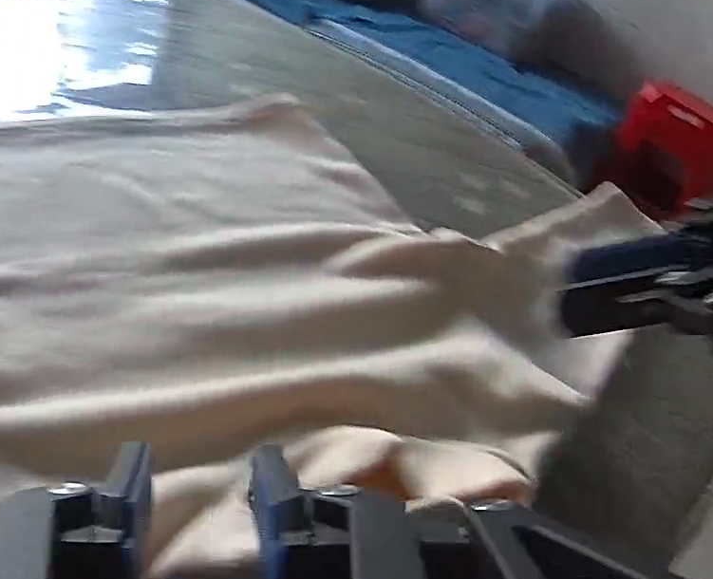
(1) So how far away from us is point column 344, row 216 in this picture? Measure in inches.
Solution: 15.1
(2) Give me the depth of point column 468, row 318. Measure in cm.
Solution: 33.6
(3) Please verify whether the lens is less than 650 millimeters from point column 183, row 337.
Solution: yes
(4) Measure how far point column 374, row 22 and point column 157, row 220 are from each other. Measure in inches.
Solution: 70.7
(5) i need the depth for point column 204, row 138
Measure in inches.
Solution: 16.5
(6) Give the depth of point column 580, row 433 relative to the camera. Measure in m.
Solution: 0.306
